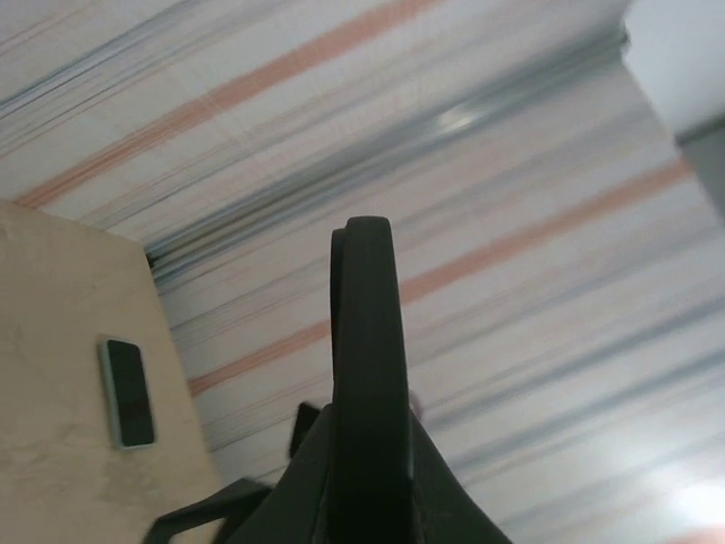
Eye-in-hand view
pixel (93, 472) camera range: 19.8 inches.
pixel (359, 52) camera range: 22.3 inches.
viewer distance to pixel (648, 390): 27.7 inches.
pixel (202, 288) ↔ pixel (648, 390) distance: 31.4 inches.
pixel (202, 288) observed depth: 33.5 inches.
